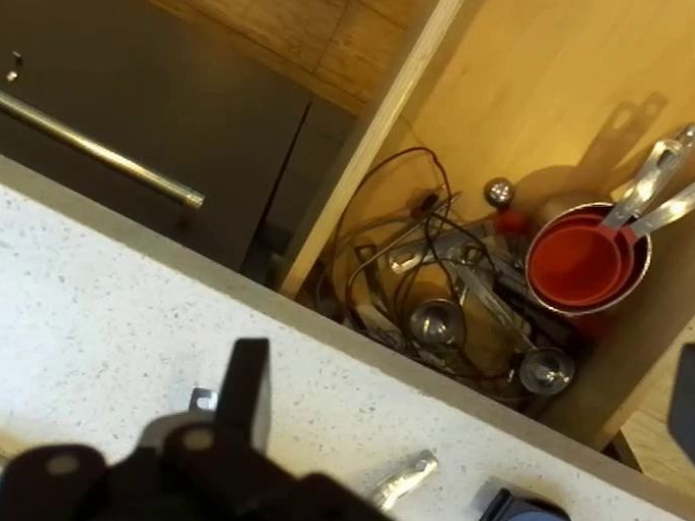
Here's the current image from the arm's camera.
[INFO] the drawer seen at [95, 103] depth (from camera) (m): 0.636
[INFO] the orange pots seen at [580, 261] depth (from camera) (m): 0.553
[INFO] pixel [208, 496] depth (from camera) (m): 0.101
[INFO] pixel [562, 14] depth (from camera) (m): 0.522
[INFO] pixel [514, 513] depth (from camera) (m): 0.474
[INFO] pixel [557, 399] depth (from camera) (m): 0.623
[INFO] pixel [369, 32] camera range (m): 1.281
